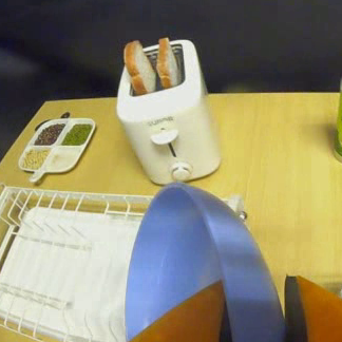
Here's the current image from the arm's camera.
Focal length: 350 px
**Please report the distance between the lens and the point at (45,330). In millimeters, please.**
408 mm

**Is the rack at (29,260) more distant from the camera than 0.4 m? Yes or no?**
yes

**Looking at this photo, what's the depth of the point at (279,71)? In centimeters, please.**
67 cm

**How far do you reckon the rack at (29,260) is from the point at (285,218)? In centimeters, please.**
39 cm

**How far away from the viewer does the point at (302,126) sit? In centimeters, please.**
56 cm

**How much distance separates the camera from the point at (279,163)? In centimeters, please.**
52 cm

